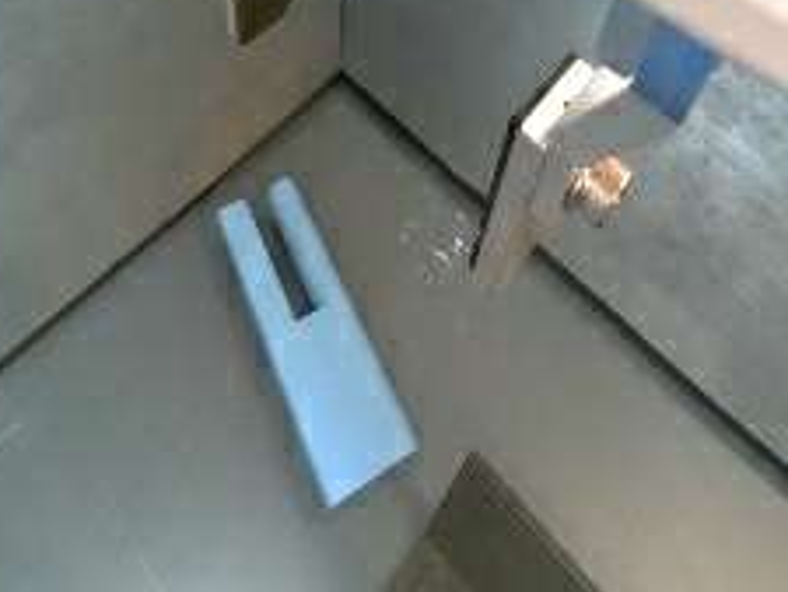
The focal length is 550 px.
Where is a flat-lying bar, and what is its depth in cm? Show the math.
Location: (316, 341)
Endpoints: (266, 359), (357, 322)
Size in the image = √((357 - 266)² + (359 - 322)²) = 98 px
Actual size ≈ 5.1 cm
Distance = focal length × actual size / size in the image = 550 × 5.1 / 98 = 28.6 cm
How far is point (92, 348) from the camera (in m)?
0.313
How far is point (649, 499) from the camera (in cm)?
27.6
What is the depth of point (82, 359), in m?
0.310
